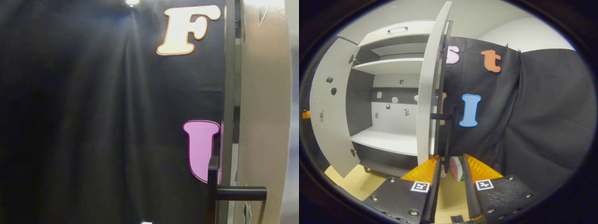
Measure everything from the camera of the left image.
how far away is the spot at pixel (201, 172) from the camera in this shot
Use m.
Roughly 0.695 meters from the viewpoint.
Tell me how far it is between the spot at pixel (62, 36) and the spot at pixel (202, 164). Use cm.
67.2 centimeters or so.
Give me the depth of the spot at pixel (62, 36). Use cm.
Roughly 58.3 centimeters.
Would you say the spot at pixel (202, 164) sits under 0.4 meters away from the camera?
no
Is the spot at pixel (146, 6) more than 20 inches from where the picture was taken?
yes
